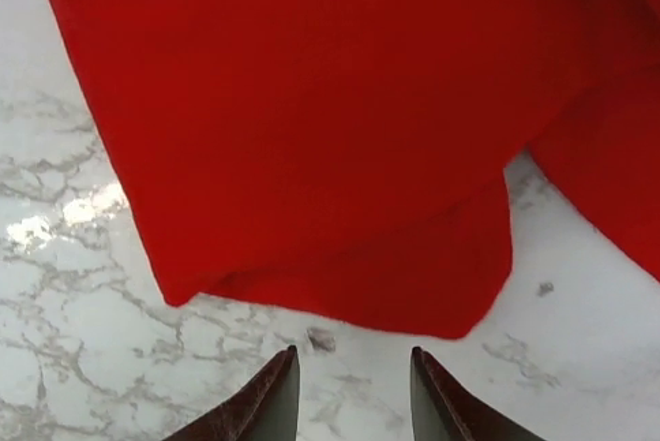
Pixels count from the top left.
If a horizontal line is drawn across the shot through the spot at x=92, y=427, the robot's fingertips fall above it.
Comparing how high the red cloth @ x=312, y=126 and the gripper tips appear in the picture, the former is higher.
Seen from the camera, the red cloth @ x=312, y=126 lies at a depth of 6 inches.
